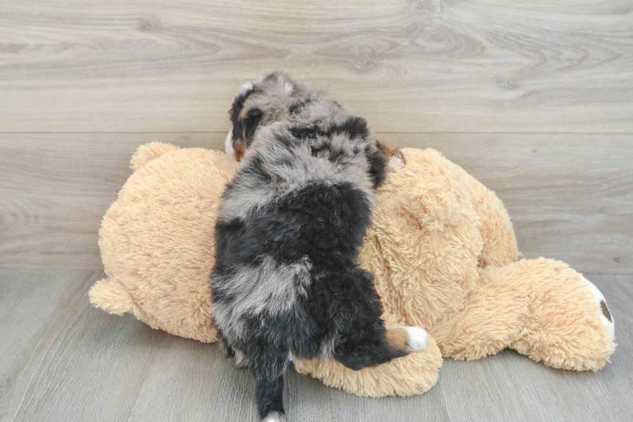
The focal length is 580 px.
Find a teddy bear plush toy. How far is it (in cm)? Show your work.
Pixel: (404, 251)
Endpoints: (101, 228), (609, 313)
Size in pixels = √((609 - 101)² + (313 - 228)²) = 515 px
Actual size ≈ 64.0 cm
Depth = focal length × actual size / size in pixels = 580 × 64.0 / 515 = 72.1 cm
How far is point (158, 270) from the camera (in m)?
0.727
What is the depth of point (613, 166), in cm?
86.9
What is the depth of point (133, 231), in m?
0.741
